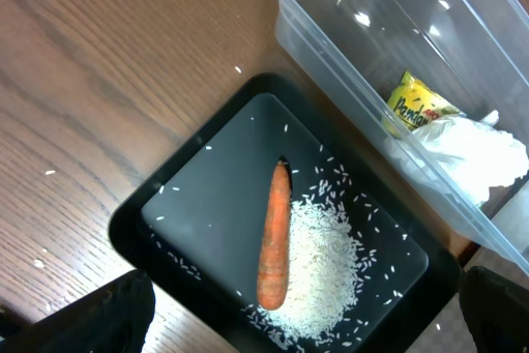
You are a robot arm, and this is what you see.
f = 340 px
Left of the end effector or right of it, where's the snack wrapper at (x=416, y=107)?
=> Right
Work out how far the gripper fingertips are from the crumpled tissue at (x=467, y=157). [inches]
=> 10.1 inches
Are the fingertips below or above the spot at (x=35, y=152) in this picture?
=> Below
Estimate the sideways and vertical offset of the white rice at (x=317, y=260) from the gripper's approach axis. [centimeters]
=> Right: 1.3 centimeters, down: 15.1 centimeters
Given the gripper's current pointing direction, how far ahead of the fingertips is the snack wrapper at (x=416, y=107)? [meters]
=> 0.248 meters
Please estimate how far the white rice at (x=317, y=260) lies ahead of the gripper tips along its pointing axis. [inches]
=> 7.1 inches
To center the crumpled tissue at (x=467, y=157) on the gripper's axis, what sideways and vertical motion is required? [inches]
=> Right: 5.8 inches, down: 2.1 inches
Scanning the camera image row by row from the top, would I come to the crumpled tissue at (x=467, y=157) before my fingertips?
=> Yes
